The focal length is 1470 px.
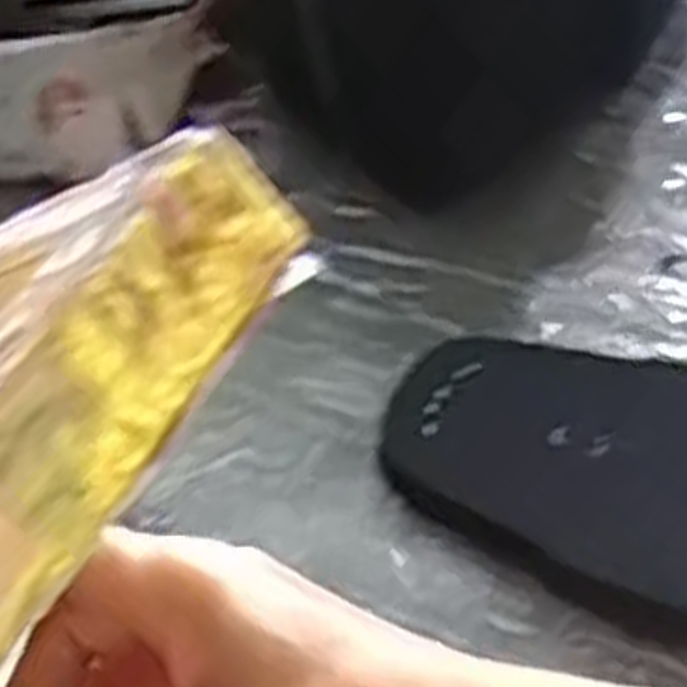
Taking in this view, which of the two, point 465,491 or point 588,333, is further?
point 588,333

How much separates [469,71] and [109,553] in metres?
0.362

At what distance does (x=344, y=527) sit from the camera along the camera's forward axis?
1.799ft

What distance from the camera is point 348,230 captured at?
2.137ft

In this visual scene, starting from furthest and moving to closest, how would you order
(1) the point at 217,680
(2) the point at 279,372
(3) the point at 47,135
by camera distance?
(3) the point at 47,135
(2) the point at 279,372
(1) the point at 217,680

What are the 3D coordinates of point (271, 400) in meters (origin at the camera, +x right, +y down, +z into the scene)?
(-0.029, 0.023, 0.587)

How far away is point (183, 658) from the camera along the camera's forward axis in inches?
13.19

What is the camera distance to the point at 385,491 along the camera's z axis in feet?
1.820

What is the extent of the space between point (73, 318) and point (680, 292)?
15.71 inches

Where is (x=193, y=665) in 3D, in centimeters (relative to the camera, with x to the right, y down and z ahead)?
(-3.4, 7.3, 33.2)

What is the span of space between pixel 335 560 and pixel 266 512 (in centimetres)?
3.5

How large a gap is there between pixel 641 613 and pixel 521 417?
3.32 inches

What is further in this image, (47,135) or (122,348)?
(47,135)

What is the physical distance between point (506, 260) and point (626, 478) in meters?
0.143

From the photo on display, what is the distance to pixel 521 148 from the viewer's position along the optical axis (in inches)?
26.16

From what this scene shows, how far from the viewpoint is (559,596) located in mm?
514

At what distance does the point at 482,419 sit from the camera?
21.23 inches

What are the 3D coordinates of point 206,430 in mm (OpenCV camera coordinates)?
(-54, 34, 581)

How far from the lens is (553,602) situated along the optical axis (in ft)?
1.684

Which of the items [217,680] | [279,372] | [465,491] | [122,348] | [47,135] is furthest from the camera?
[47,135]

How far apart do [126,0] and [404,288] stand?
0.611 feet

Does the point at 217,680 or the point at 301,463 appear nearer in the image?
the point at 217,680

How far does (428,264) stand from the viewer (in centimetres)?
63.3
